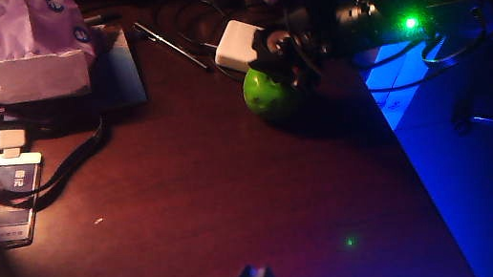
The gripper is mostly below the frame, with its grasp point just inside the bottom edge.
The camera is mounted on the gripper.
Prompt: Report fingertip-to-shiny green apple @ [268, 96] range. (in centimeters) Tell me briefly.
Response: Close to 44.0 centimeters.

